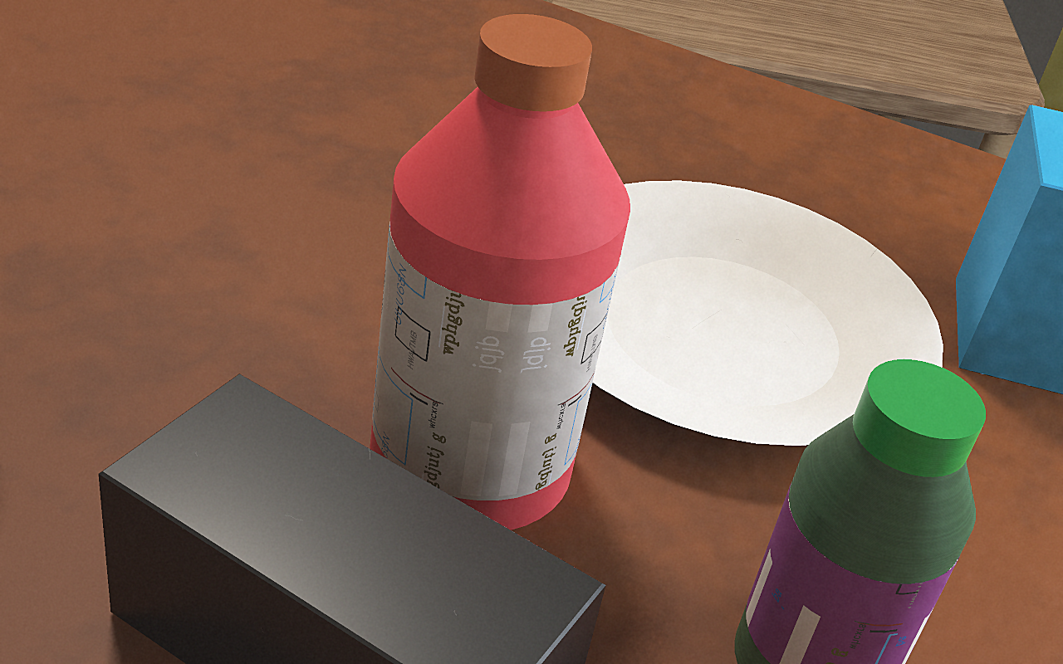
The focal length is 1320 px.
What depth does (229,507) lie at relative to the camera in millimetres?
337

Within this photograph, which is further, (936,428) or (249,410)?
(249,410)

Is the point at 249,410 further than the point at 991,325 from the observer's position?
No

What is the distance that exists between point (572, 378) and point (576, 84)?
0.297 feet

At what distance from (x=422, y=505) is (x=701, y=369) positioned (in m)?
0.175

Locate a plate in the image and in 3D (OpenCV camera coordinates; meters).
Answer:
(752, 314), at (0.088, -0.007, 0.524)

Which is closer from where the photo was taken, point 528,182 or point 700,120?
point 528,182

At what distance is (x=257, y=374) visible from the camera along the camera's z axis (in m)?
0.462

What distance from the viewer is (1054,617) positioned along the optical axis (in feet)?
1.395

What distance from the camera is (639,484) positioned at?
0.446 metres

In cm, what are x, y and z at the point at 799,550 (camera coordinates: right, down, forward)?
(7.1, 5.8, 35.2)

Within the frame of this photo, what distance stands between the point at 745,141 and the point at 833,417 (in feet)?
0.700

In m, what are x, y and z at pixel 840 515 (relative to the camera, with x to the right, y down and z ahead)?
(0.079, 0.047, 0.337)

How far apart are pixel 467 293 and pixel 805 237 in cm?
23.7

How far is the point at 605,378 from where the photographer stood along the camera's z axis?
46.1 cm

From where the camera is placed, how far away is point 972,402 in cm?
33.3

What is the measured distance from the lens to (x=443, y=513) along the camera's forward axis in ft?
1.133

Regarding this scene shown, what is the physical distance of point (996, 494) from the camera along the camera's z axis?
467mm
